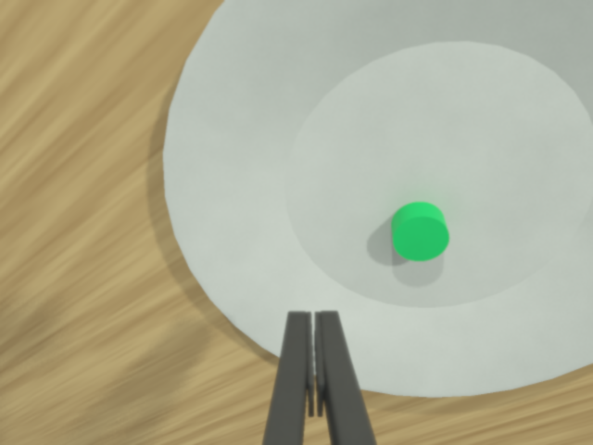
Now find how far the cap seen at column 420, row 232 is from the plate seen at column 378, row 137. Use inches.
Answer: Looks like 1.6 inches.
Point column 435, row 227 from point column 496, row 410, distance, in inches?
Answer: That's roughly 5.8 inches.
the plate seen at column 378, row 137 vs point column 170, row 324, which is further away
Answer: point column 170, row 324
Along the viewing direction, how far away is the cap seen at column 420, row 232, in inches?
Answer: Looks like 7.2 inches.
